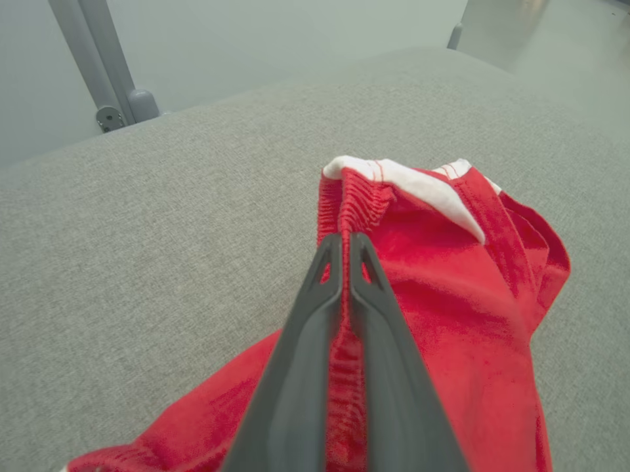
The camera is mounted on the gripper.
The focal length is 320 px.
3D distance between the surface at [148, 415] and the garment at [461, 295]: 14.7cm
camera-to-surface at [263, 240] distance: 21.3cm
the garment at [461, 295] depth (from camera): 12.4cm
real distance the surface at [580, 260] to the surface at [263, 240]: 23.8cm
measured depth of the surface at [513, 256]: 16.0cm
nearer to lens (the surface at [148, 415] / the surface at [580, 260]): the surface at [148, 415]
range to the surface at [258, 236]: 21.4cm
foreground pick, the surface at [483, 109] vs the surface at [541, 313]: the surface at [541, 313]
